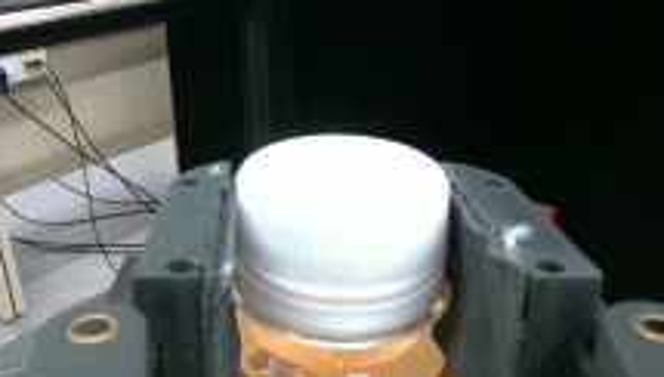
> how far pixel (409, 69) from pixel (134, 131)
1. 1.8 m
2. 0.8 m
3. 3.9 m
2. 0.8 m
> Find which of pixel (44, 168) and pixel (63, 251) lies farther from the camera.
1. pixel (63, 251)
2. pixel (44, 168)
1. pixel (63, 251)
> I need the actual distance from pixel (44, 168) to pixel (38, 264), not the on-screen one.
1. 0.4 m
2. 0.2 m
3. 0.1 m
1. 0.4 m
